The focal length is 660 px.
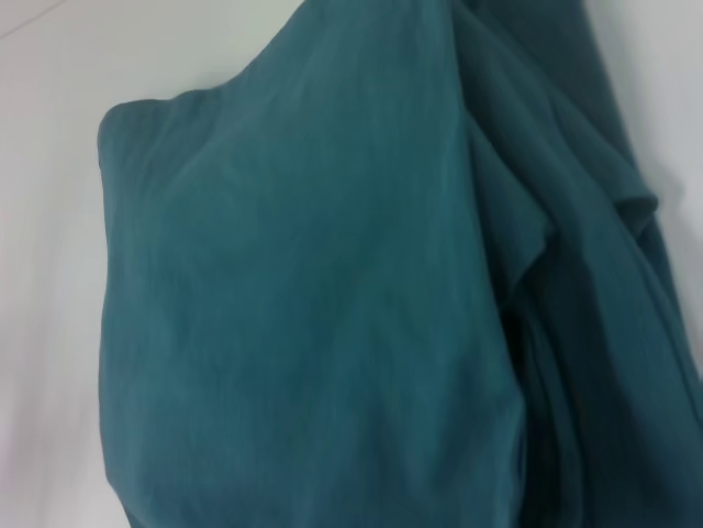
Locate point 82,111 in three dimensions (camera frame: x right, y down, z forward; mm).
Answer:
(-189, -106, 462)

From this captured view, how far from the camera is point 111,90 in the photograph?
0.443m

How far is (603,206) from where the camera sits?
0.739 feet

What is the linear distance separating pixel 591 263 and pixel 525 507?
0.085 meters

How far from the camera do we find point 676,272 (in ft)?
0.696

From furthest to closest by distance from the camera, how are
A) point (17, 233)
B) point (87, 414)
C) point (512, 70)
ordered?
1. point (17, 233)
2. point (87, 414)
3. point (512, 70)

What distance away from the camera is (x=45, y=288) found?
45.2 cm

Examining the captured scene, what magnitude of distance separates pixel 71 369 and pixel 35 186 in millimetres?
152

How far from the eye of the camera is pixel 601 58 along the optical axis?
23.9 cm

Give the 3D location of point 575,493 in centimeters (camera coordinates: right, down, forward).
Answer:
(7.0, 7.4, 21.8)

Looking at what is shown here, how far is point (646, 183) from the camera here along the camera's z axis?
222 mm

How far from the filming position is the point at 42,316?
447 millimetres

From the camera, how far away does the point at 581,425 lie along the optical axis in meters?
0.219

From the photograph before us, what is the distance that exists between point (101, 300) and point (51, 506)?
126 millimetres

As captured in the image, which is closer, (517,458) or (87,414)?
(517,458)

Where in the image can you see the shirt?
(330,309)

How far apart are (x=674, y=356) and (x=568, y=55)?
0.374 feet

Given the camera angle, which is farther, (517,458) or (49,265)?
(49,265)
